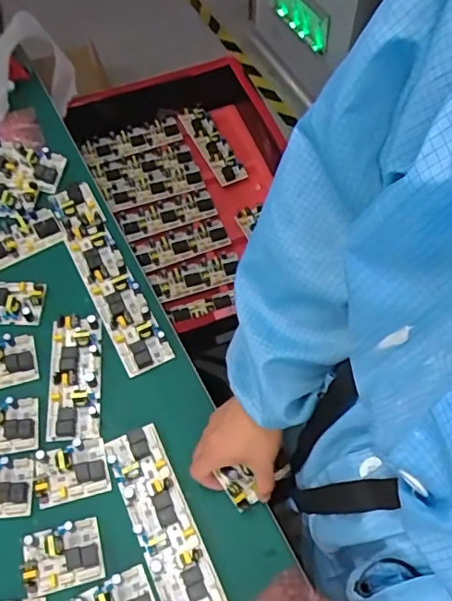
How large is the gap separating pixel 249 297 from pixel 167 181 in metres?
0.787

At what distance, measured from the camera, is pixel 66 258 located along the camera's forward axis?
0.778 metres

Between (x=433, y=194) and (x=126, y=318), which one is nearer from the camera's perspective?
(x=433, y=194)

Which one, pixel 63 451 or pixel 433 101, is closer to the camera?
pixel 433 101

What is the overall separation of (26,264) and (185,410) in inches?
12.49

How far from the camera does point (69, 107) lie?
1.213 metres

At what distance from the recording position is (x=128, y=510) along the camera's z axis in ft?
1.950

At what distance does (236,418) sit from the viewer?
558 millimetres

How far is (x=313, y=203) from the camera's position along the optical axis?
0.417m

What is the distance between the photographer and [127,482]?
0.608m

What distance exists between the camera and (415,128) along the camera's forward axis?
11.50 inches

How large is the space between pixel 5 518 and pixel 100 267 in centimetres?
33.7

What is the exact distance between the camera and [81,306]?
73.9cm

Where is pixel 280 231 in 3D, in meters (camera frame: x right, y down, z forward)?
(0.044, -0.055, 0.437)

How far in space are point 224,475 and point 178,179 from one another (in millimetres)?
790

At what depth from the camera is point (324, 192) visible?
413mm

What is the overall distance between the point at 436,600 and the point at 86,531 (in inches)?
14.18

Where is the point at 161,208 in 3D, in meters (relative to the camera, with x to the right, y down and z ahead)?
(-0.140, -0.200, 1.178)

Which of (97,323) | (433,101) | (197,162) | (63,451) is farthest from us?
(197,162)

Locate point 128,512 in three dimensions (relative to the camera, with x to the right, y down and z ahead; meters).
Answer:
(-0.108, 0.236, 0.593)

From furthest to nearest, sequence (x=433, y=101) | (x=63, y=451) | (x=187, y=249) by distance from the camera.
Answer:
(x=187, y=249) → (x=63, y=451) → (x=433, y=101)

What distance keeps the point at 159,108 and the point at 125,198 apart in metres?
0.265

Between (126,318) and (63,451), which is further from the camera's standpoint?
(126,318)
